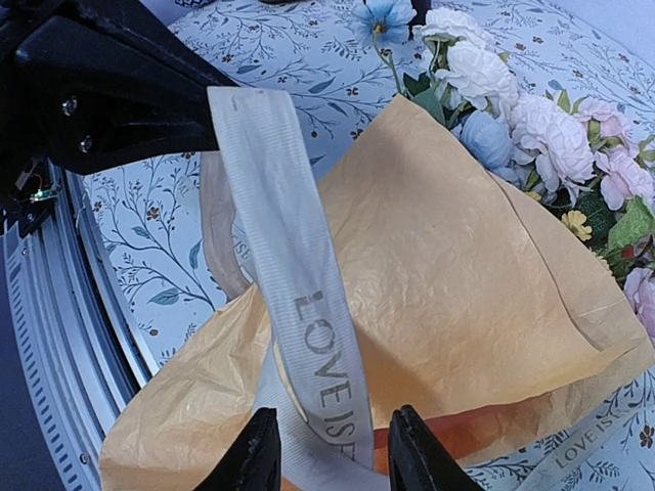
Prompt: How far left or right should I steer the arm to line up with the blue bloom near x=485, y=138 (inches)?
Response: right by 3.9 in

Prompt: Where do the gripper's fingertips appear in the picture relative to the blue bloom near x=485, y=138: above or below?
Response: below

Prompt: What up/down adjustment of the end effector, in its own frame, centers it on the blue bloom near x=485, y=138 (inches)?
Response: up by 2.4 in

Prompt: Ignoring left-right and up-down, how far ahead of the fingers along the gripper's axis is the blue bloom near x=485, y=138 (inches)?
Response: 5.8 in

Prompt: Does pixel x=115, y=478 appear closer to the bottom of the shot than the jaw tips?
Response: yes

